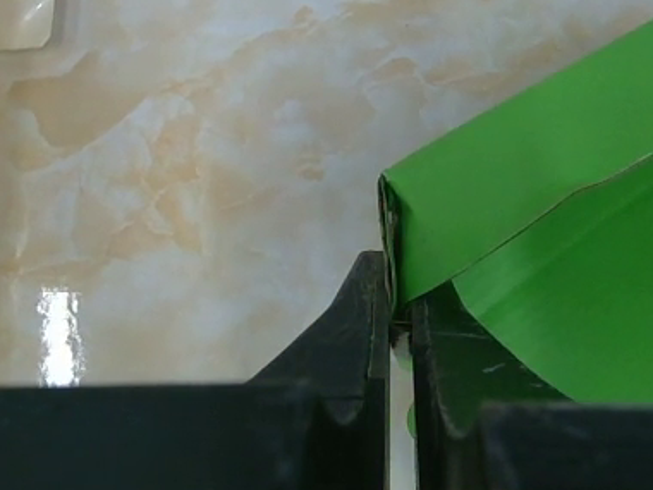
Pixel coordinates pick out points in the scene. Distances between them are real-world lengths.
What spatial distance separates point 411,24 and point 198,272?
0.107 meters

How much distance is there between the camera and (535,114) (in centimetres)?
11.4

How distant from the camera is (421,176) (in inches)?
4.42

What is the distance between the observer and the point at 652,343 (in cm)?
17.9

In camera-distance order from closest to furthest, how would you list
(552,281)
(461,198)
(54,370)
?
1. (461,198)
2. (552,281)
3. (54,370)

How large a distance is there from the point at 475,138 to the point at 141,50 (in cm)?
14.6

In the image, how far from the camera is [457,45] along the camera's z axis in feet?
0.722

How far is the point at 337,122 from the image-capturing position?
0.220m

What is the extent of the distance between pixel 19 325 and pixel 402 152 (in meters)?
0.131

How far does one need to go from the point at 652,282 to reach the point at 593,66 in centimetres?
8.9

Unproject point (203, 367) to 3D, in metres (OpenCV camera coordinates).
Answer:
(-0.037, 0.037, 0.218)

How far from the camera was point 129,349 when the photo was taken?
0.717 feet

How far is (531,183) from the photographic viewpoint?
109 mm

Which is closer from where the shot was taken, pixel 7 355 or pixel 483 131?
pixel 483 131

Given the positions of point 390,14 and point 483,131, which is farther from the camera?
point 390,14

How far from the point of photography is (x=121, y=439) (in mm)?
35

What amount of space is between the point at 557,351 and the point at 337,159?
0.091 meters

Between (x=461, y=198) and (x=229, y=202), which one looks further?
(x=229, y=202)

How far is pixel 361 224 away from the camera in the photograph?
0.218 meters

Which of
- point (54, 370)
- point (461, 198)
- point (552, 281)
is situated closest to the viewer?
point (461, 198)

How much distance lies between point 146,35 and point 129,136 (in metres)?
0.034

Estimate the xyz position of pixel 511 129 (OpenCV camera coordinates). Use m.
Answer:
(0.032, -0.020, 0.114)

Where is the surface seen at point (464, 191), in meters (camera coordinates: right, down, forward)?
(0.023, -0.009, 0.110)
